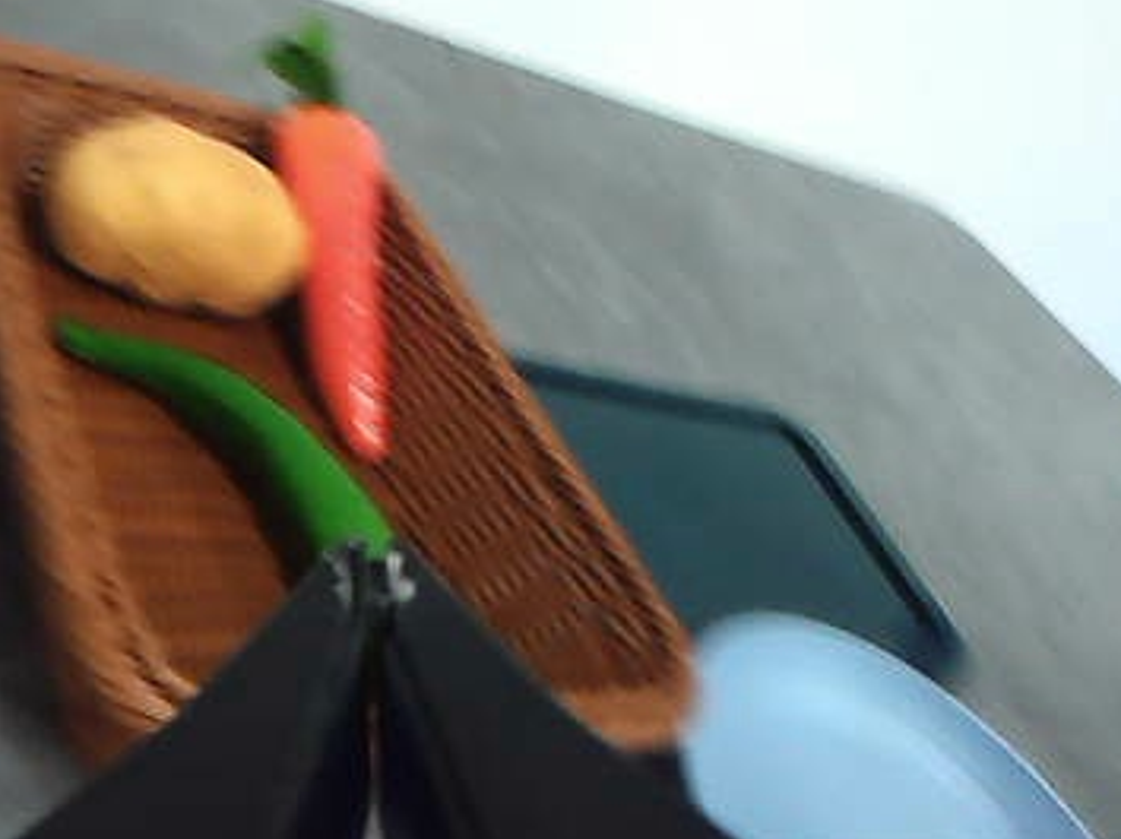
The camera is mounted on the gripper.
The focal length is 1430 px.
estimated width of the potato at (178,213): 61 millimeters
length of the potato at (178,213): 95 millimeters
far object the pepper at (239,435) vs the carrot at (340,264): The carrot
